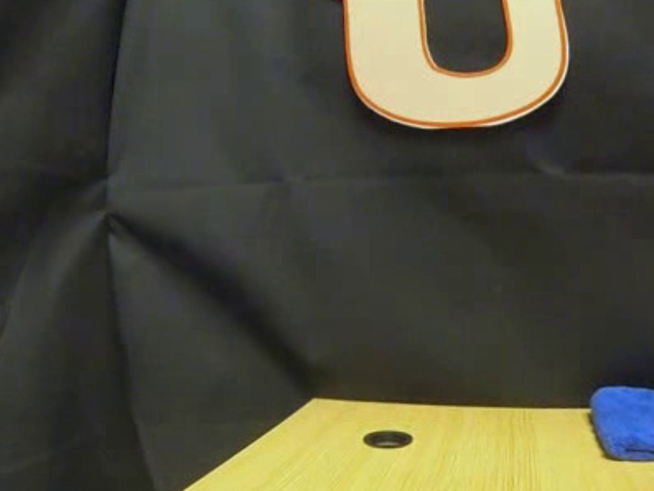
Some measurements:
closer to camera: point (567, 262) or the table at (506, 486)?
the table at (506, 486)
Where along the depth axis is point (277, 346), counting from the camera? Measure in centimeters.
72.7 centimeters
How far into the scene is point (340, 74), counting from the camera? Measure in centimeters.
67.8 centimeters
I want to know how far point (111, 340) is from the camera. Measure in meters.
0.690 meters
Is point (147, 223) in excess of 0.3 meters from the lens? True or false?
true
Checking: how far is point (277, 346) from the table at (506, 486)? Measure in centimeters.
39.9 centimeters
